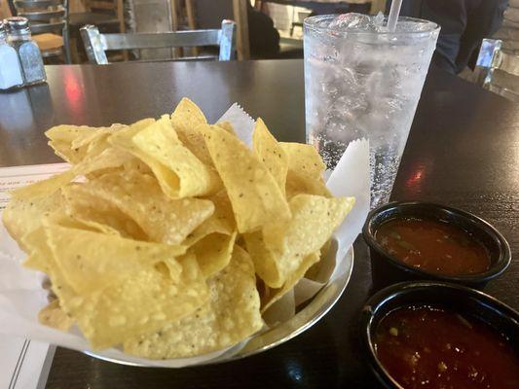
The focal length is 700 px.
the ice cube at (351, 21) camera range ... 0.55 metres.
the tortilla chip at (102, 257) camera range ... 0.36 metres.
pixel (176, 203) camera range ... 0.39 metres.
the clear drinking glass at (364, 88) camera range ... 0.52 metres.
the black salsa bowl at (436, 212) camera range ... 0.48 metres.
